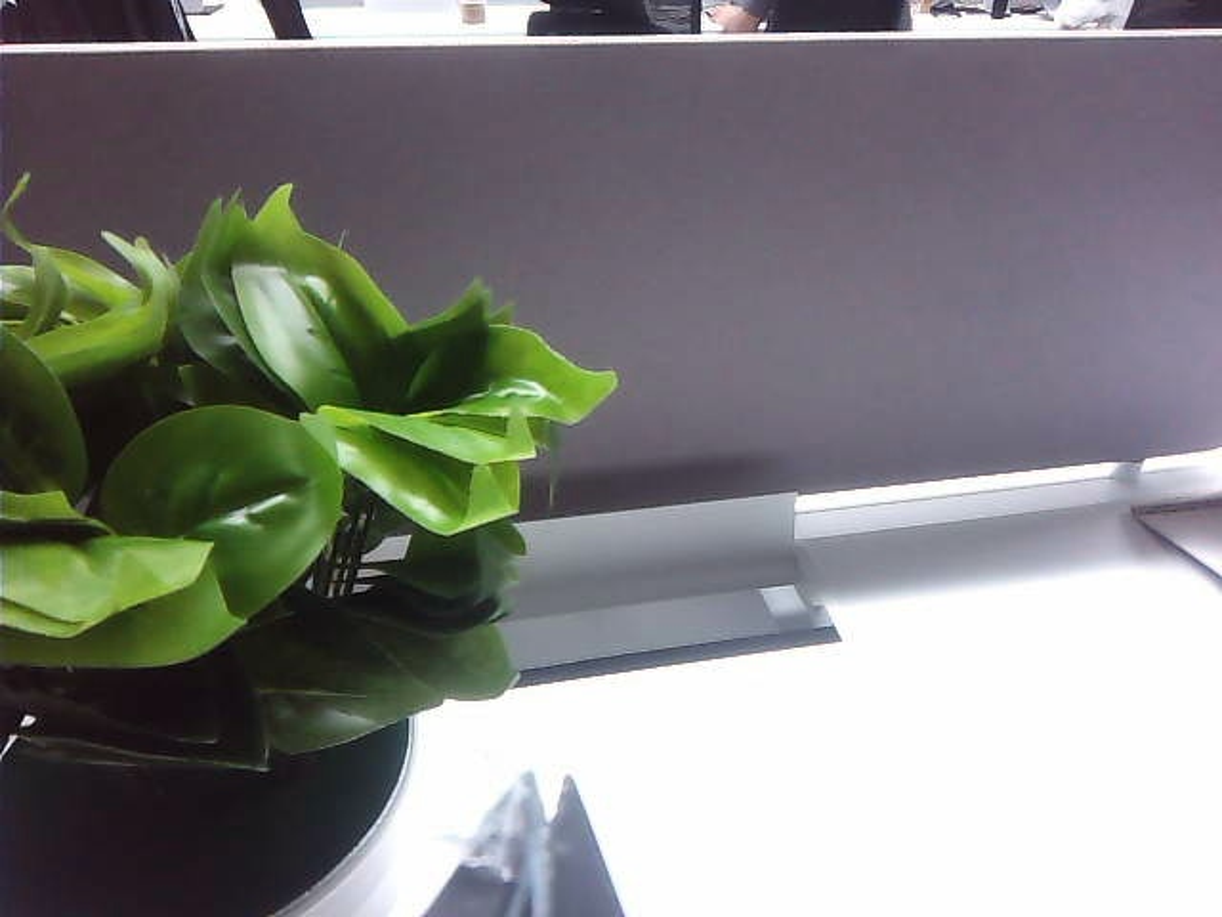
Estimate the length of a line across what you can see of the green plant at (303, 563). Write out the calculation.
Real size ~ 14.3 cm
Edges: (299, 751), (310, 235)
Size in the image = sqrt((310 - 299)**2 + (751 - 235)**2) = 516 px
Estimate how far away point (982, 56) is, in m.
0.51
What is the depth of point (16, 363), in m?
0.19
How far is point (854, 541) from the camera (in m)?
0.66
